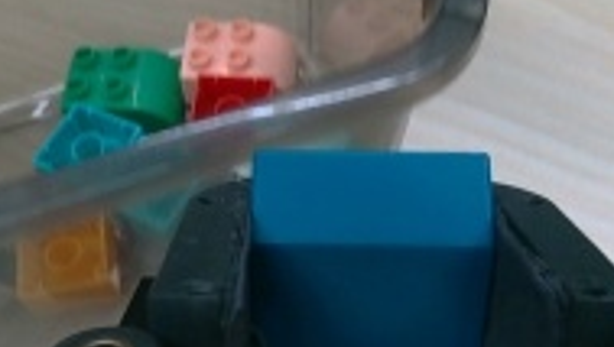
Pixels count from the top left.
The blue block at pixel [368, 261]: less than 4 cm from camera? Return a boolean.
false
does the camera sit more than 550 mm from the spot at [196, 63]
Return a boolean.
false
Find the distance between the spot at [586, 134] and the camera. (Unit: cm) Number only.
30.0
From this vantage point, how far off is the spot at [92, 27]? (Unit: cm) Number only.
32.0
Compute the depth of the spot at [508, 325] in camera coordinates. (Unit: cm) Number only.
8.9
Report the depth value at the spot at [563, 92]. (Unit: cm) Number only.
31.2
